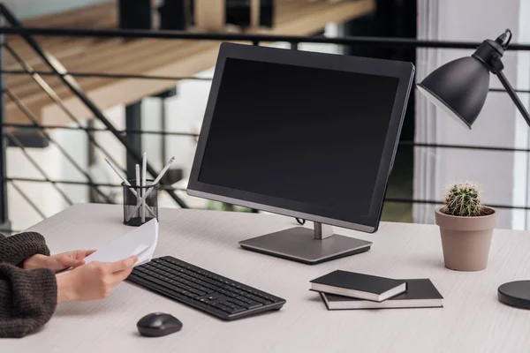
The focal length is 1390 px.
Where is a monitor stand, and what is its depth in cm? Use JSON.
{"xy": [306, 244], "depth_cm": 313.4}
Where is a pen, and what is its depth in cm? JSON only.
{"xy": [144, 183], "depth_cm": 336.8}
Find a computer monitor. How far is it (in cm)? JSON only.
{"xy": [302, 142], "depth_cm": 310.1}
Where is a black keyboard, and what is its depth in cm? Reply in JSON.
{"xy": [203, 289], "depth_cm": 284.8}
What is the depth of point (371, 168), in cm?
299.2
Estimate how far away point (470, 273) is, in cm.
296.7
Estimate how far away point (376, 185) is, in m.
2.970
